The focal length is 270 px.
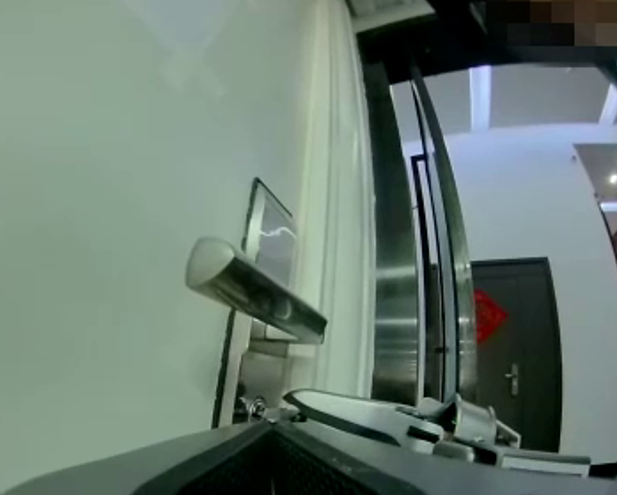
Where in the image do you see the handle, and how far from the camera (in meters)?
[256, 291], 0.109 meters

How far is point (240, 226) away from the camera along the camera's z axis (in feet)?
0.698

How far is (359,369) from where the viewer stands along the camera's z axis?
295 mm

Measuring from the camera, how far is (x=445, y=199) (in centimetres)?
65.5

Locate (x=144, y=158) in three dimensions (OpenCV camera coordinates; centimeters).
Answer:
(-9.3, -5.5, 13.8)

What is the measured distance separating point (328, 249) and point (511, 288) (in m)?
3.758

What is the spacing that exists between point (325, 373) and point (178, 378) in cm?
15.7

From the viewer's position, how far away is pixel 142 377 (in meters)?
0.114

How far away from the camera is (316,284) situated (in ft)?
0.888

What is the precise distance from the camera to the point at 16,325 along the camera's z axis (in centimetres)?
6.5

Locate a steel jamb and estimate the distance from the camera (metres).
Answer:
(401,252), 0.655 metres

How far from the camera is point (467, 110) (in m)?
3.226

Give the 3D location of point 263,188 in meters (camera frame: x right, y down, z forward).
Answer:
(-0.041, -0.055, 0.248)

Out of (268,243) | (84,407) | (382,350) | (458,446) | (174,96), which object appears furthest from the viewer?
(382,350)

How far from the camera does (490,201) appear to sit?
314.0cm

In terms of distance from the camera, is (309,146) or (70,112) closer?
(70,112)

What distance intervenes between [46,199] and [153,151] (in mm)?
71

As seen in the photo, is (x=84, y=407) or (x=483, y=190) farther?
(x=483, y=190)

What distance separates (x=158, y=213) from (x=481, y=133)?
4.393m
